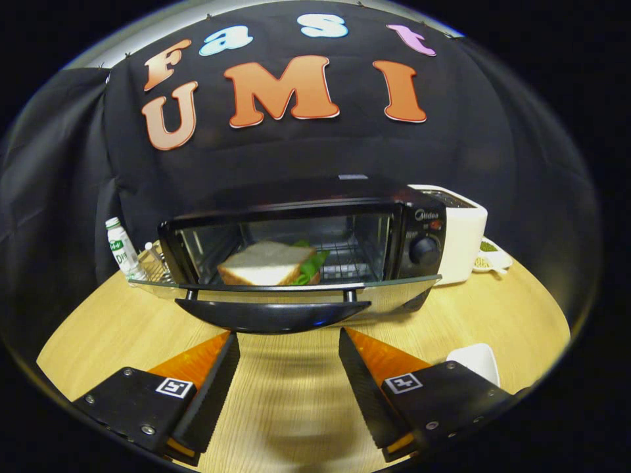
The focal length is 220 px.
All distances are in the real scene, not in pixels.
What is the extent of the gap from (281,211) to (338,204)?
0.174 ft

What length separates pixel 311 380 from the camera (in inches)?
7.52

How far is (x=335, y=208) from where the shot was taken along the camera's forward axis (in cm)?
19.8

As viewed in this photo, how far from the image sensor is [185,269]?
224mm

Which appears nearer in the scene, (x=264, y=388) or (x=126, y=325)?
(x=264, y=388)

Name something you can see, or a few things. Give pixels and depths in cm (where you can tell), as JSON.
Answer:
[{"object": "small dish", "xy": [491, 260]}, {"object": "table", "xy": [120, 328], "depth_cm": 23.0}, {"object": "white appliance", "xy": [462, 240], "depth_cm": 27.8}, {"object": "dark curved door handle", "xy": [272, 315]}, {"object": "white bowl", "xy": [479, 359]}, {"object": "black toaster oven", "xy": [417, 230], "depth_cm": 19.8}]

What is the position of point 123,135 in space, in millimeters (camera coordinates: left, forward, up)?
(746, 504, 500)

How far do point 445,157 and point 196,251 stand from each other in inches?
29.63

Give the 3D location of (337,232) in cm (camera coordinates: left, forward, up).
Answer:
(-4.4, 42.5, 1.0)

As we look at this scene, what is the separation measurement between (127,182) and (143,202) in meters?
0.136

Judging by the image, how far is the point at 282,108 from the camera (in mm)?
523

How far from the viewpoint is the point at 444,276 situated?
0.307 metres

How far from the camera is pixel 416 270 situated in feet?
0.721

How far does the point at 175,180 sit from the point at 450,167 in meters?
0.947

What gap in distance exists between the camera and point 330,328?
26.1cm

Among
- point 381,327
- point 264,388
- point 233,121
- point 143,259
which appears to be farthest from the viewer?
point 233,121

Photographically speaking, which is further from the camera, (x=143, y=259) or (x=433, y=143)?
(x=433, y=143)

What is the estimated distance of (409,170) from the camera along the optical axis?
1.976ft
